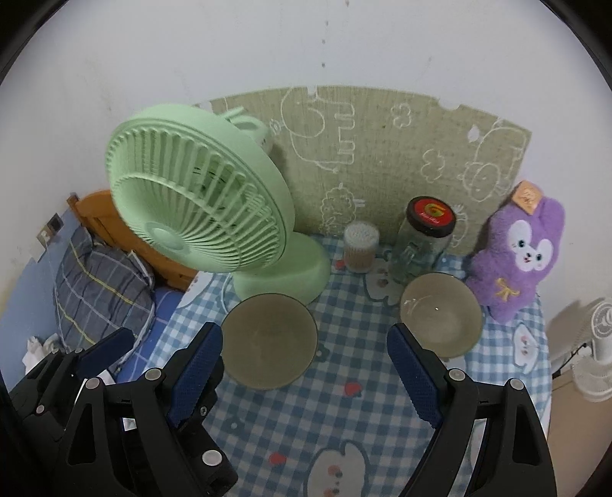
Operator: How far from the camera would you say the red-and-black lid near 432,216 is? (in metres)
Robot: 0.271 metres
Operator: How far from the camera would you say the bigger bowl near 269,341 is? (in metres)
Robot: 0.309 metres
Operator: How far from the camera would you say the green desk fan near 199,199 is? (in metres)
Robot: 0.147 metres
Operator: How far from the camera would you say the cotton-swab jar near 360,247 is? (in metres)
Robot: 0.349 metres
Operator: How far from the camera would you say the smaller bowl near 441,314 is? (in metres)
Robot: 0.296 metres
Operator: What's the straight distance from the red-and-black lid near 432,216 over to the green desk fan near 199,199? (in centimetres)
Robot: 27.0 centimetres
